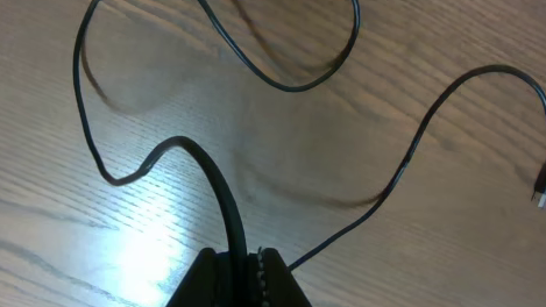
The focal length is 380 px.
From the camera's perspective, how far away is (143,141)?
326 mm

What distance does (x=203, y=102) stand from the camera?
32.5 cm

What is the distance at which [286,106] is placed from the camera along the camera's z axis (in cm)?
33.6

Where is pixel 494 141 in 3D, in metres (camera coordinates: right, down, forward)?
(0.206, -0.012, 0.370)

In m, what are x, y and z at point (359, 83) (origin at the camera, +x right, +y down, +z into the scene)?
(0.075, -0.063, 0.339)

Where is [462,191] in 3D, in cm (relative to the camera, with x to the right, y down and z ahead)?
(18.0, 3.6, 37.9)

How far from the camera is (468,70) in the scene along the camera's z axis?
0.35m

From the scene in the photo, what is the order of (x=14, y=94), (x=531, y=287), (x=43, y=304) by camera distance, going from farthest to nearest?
(x=531, y=287) → (x=43, y=304) → (x=14, y=94)

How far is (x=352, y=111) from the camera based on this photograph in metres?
0.34

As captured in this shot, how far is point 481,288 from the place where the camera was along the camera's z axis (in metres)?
0.41

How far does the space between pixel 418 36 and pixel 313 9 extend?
0.10 m

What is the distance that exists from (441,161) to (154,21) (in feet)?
0.95

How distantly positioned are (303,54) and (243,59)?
0.05 m

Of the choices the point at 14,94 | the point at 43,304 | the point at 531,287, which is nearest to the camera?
the point at 14,94

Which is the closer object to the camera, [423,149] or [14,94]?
[14,94]

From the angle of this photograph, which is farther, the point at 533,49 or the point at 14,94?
the point at 533,49

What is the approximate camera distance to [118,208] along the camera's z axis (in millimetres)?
338

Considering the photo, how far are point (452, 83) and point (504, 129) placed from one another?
0.231ft

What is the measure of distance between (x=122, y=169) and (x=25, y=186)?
0.09 metres

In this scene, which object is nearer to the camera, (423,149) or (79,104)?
(79,104)

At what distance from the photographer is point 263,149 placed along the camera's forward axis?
0.34 metres

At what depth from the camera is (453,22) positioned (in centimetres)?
33.8

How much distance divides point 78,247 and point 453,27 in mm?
393
